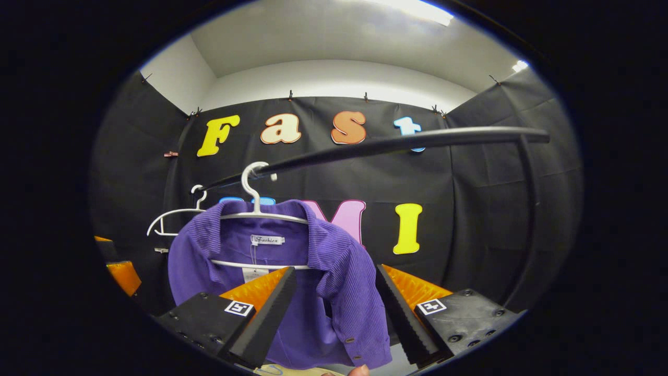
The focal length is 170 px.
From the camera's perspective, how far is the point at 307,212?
0.24m

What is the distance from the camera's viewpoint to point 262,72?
1251 millimetres

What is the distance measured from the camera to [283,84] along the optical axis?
1.20 metres

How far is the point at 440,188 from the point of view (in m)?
0.83

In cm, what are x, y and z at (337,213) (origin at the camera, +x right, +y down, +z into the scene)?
(1.3, 11.4, 76.7)

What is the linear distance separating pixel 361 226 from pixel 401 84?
61.94 inches

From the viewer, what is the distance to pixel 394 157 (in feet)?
2.76

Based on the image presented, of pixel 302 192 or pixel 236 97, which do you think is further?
pixel 236 97

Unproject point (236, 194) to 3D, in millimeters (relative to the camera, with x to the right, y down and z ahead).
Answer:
(-500, 14, 745)

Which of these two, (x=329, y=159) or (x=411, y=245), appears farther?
(x=411, y=245)

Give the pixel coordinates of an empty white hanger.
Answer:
(169,219)

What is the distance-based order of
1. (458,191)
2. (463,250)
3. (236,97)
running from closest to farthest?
(463,250) < (458,191) < (236,97)

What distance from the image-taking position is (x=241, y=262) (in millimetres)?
220

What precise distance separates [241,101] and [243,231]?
1.29 meters

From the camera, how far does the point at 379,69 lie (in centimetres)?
129.9

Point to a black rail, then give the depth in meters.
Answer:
(396,143), 0.140 meters

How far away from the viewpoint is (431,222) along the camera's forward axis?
2.541 ft

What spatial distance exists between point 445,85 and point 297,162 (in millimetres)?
2314

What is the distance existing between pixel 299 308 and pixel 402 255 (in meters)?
0.64

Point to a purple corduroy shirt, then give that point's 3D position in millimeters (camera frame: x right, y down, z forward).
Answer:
(339,292), at (7, 185, 226)
